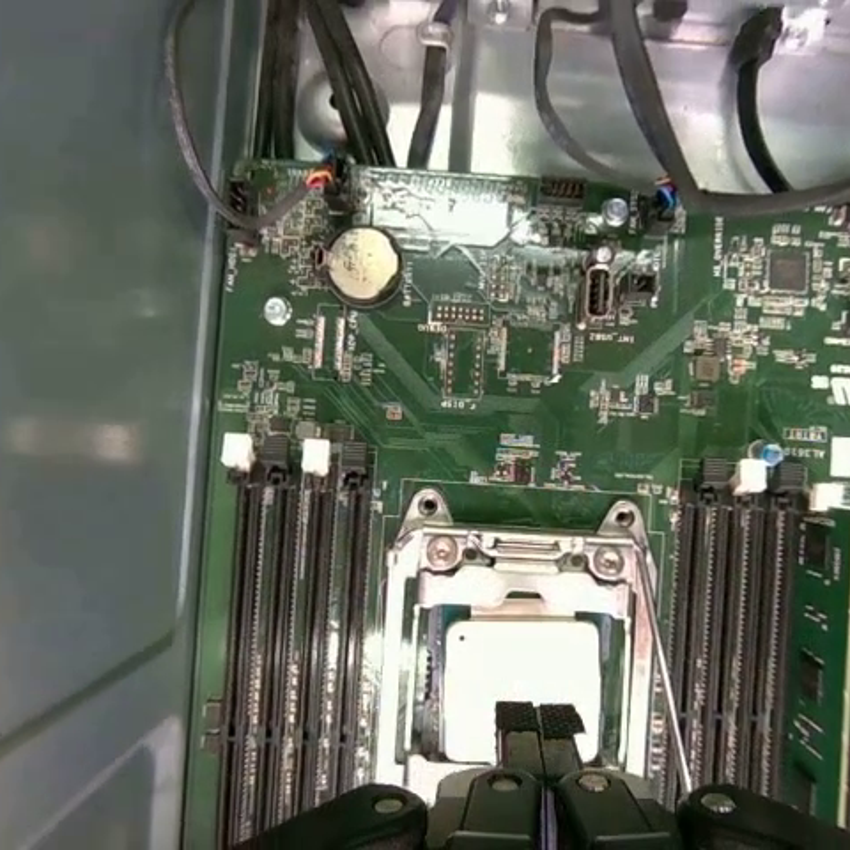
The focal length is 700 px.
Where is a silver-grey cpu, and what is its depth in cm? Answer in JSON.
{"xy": [510, 668], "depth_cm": 19.0}
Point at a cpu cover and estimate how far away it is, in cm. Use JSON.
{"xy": [517, 564], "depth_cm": 19.4}
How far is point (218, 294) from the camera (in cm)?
20.0
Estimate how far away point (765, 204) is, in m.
0.196
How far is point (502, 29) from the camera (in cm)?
21.7
